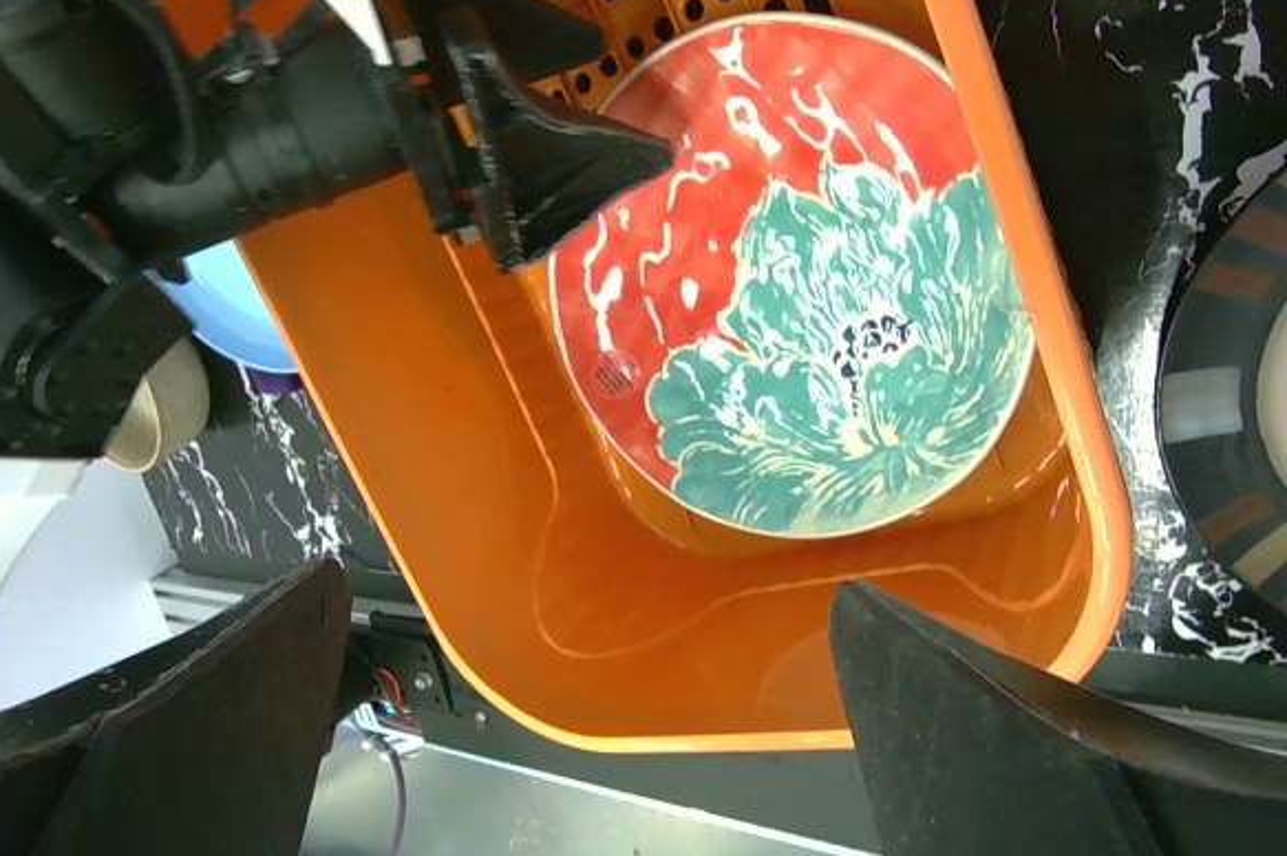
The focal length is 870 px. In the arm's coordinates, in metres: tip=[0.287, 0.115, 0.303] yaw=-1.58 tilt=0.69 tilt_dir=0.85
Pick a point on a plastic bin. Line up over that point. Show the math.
Plastic bin: pixel (628, 625)
Spot straight below the gripper: (923, 297)
Error right in the image ~ -0.104 m
Error up in the image ~ -0.162 m
Image right, in the arm's axes = (cos(yaw), sin(yaw)) = (cos(-1.58), sin(-1.58)) = (-0.009, -1.000)
Image up, in the arm's axes = (-sin(yaw), cos(yaw)) = (1.000, -0.009)
Move = error right * image right + error up * image up = -0.104 * (-0.009, -1.000) + (-0.162) * (1.000, -0.009) = (-0.161, 0.105) m
Goal = tip + move = (0.287, 0.115) + (-0.161, 0.105) = (0.126, 0.220) m
Distance to move = sqrt((-0.161)**2 + 0.105**2) = 0.192 m
Lined up before moving (within 0.02 m)? 0.192 >= 0.02, so no
